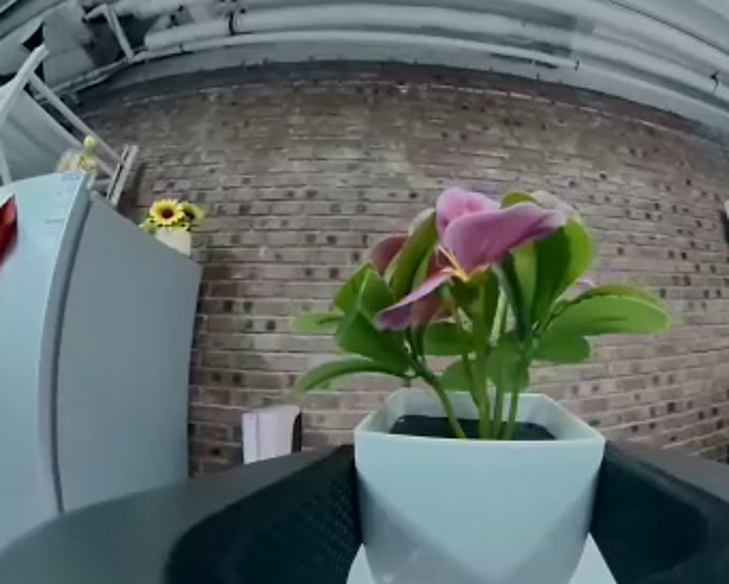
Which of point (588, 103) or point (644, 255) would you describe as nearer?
point (644, 255)

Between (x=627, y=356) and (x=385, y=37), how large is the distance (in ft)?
5.41

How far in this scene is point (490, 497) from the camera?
7.0cm

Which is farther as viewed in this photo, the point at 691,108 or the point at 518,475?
the point at 691,108

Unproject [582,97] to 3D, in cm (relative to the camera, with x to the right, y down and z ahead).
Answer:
(104.4, -104.4, 124.2)

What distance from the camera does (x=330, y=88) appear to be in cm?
135.4

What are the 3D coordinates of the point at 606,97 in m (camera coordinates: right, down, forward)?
(1.213, -1.096, 1.236)

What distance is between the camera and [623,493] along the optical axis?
0.175ft

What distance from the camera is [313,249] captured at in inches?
45.55

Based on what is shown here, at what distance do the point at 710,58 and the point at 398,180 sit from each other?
5.723 feet

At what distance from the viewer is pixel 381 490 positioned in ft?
0.25

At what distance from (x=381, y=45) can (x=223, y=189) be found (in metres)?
0.95

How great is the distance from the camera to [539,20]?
1.04 m

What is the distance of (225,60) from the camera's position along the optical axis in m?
1.47

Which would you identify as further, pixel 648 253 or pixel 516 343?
pixel 648 253

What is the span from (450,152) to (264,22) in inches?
38.42

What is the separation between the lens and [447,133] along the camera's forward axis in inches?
48.46

